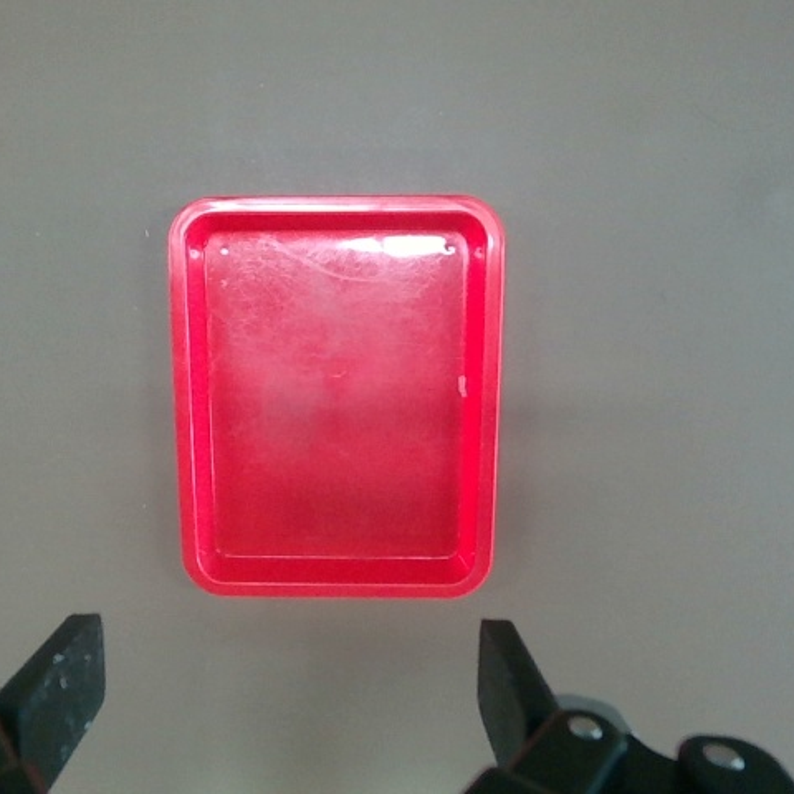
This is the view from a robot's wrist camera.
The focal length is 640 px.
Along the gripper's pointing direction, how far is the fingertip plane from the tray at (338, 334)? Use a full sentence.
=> Depth-wise, along the approach, the tray at (338, 334) lies in front of the fingers by 0.39 metres.
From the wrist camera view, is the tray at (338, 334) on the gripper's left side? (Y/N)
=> N
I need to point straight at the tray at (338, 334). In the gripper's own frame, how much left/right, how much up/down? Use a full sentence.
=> In gripper coordinates, pointing the fingers straight at the tray at (338, 334) calls for a shift of 0.01 metres right and 0.07 metres up.
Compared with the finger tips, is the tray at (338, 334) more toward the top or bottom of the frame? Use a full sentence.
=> The tray at (338, 334) is closer to the top edge than the finger tips.
